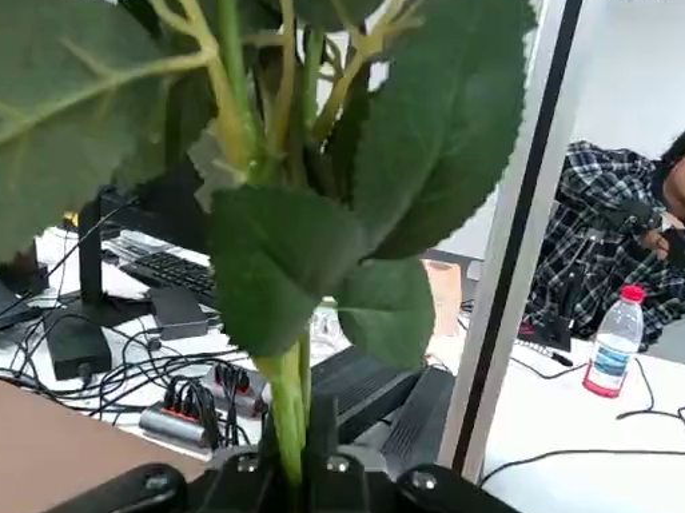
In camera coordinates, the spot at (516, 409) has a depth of 86.8 cm.
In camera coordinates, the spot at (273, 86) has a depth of 9.6 cm.
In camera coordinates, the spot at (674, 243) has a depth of 162.0 cm.
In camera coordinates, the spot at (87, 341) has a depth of 85.0 cm.
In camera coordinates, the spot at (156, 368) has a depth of 84.9 cm.
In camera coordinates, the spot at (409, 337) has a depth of 11.8 cm.
